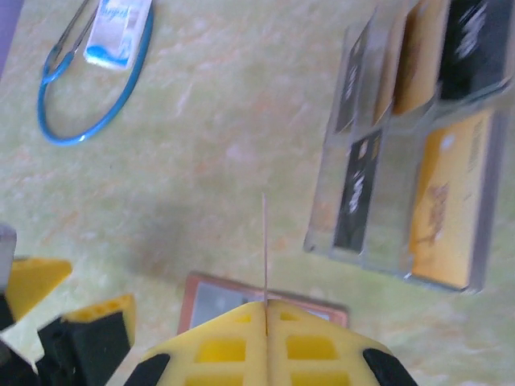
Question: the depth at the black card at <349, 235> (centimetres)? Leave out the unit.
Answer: 22.5

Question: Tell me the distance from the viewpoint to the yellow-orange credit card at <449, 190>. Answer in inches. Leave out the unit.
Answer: 6.4

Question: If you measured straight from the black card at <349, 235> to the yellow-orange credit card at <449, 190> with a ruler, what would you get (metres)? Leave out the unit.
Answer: 0.078

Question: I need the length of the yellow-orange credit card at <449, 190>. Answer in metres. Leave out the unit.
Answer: 0.086

